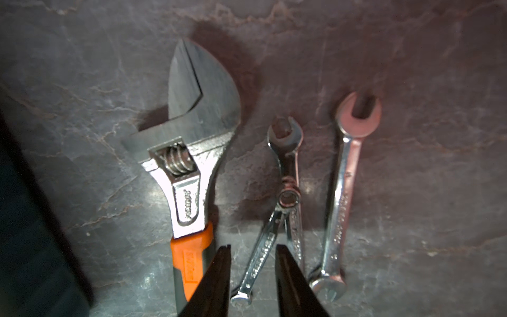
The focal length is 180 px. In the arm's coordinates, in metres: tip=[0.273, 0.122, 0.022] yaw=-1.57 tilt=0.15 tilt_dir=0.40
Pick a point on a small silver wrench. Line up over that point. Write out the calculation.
Small silver wrench: at (328, 285)
Going straight down, the gripper lands at: (253, 235)
Error right in the picture ~ 0.050 m
Error up in the picture ~ -0.034 m
Picture right, in the arm's axes = (cos(yaw), sin(yaw)) = (cos(-1.57), sin(-1.57)) = (0.001, -1.000)
Picture up, in the arm's axes = (-sin(yaw), cos(yaw)) = (1.000, 0.001)
Move = error right * picture right + error up * picture up = 0.050 * (0.001, -1.000) + (-0.034) * (1.000, 0.001) = (-0.034, -0.050) m
Goal = tip + move = (0.273, 0.122) + (-0.034, -0.050) = (0.239, 0.072) m
Length of the move = sqrt((-0.034)**2 + (-0.050)**2) = 0.060 m
Lined up already (within 0.02 m)? 0.060 >= 0.02, so no
